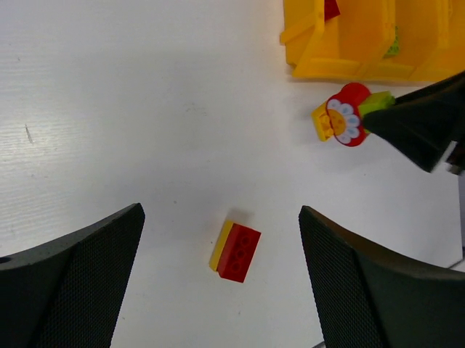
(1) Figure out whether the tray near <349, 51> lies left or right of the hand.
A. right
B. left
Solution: A
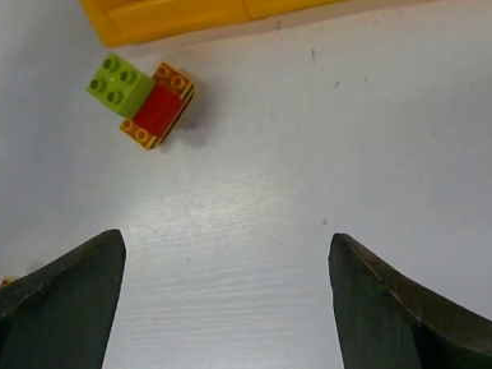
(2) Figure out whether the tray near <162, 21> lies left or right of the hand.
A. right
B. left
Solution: B
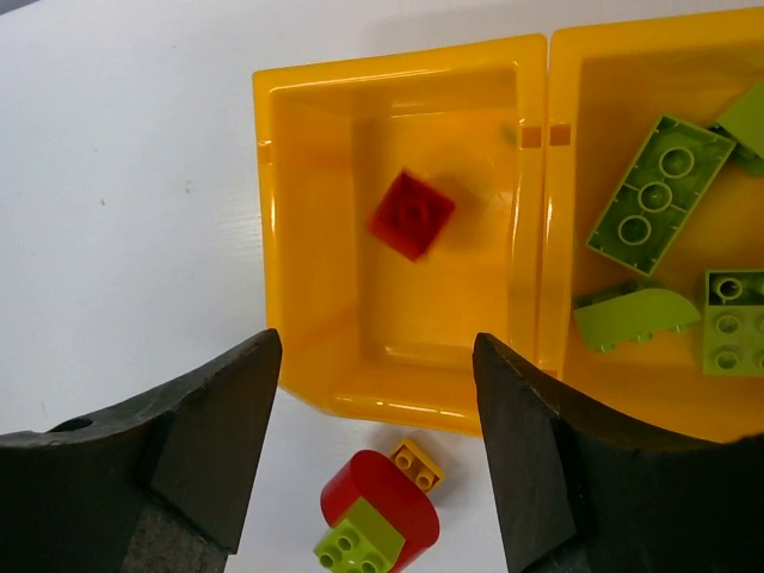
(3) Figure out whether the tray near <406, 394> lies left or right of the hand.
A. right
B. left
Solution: A
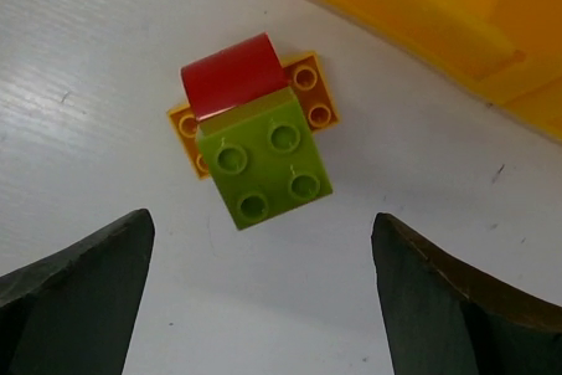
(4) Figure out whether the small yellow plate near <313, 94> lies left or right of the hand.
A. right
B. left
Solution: A
